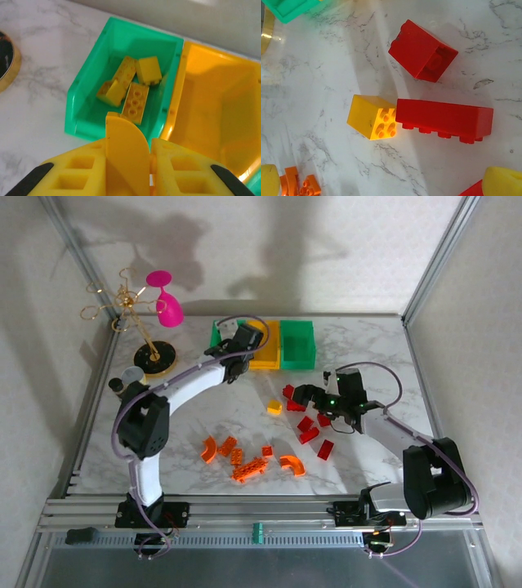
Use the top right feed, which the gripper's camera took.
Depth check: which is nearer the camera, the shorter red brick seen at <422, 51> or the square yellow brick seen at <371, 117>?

The shorter red brick

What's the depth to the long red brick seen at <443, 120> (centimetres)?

Approximately 14.2 cm

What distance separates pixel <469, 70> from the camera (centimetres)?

Approximately 16.3 cm

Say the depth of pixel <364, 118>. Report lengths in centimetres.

Approximately 19.3 cm

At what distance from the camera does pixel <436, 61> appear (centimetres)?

Approximately 16.4 cm

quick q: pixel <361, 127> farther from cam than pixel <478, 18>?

Yes

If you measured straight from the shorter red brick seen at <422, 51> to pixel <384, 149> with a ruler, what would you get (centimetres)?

Approximately 11.3 cm

